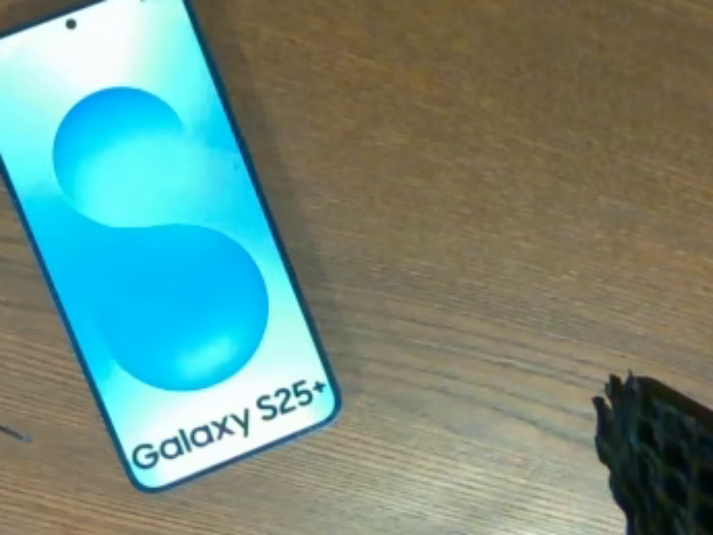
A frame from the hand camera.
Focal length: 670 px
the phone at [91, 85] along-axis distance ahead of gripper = 13.5 cm
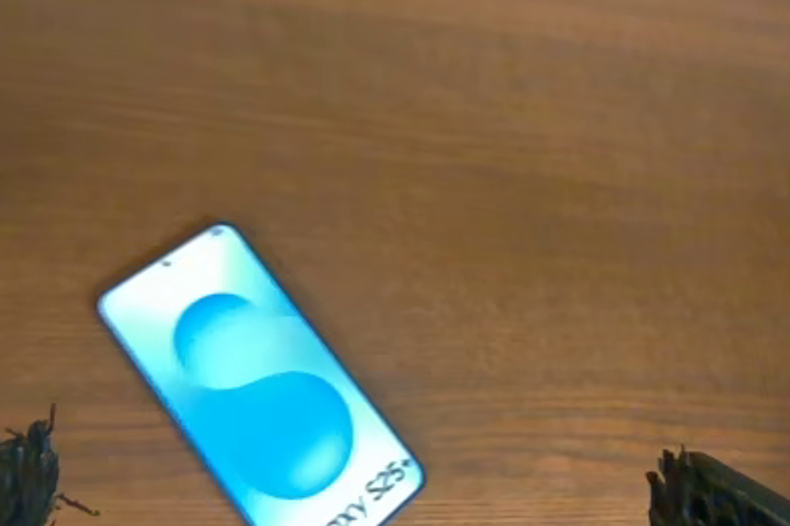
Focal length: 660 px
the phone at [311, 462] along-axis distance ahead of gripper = 14.6 cm
